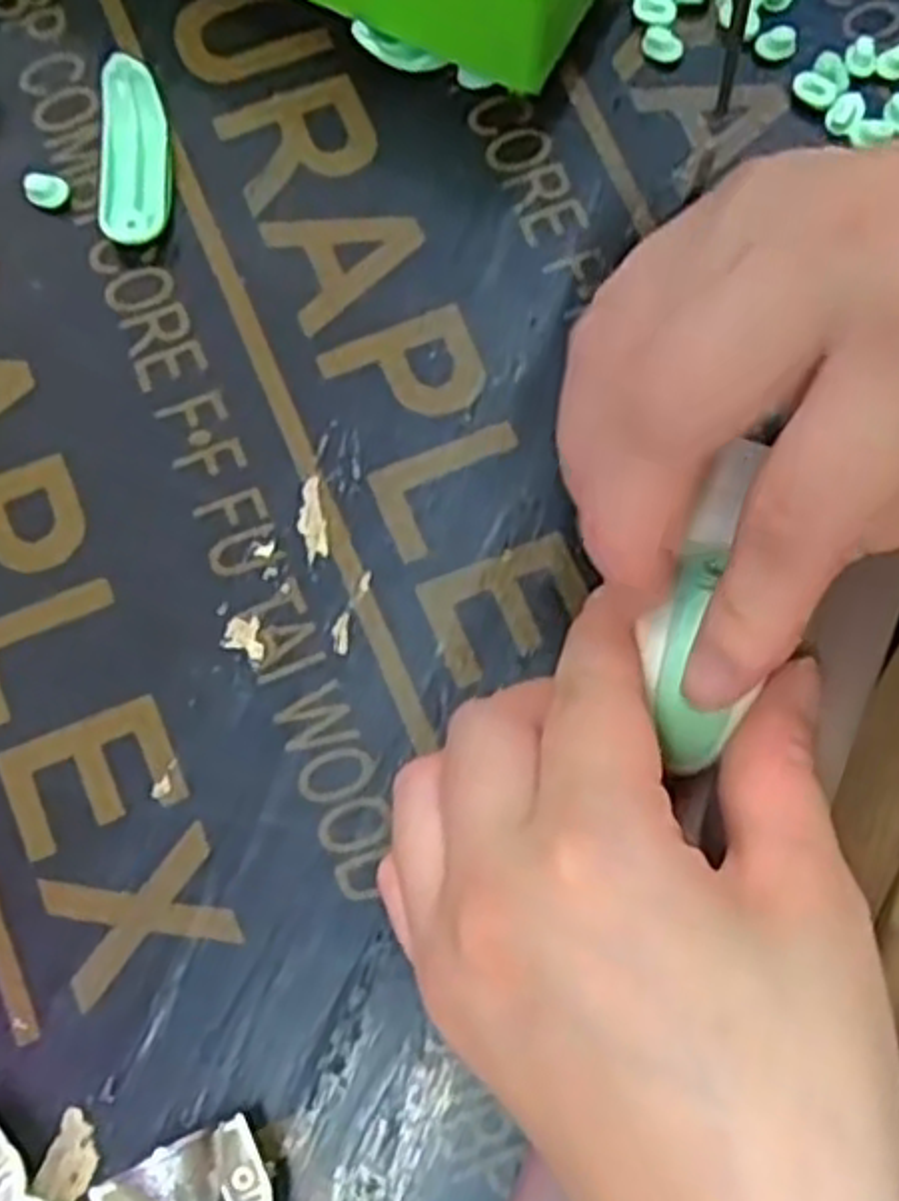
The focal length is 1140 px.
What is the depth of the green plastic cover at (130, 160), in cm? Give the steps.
Edges: (135, 57), (135, 247)
Physical size: about 4.5 cm
Size in the image = 247 - 57 = 190 px
Distance from the camera = focal length * physical size / size in the image = 1140 * 4.5 / 190 = 27.0 cm
